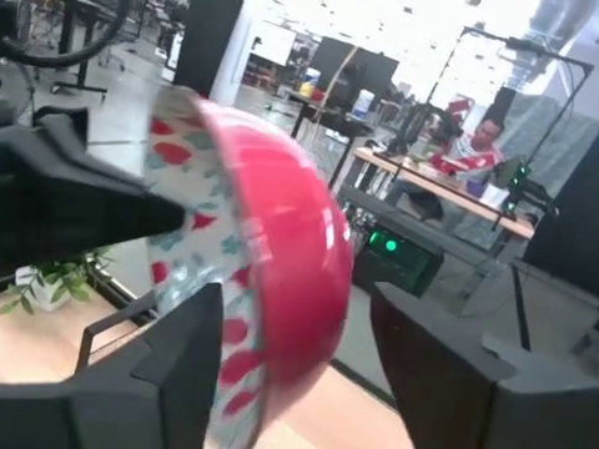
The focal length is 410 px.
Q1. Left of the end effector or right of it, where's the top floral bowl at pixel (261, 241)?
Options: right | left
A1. left

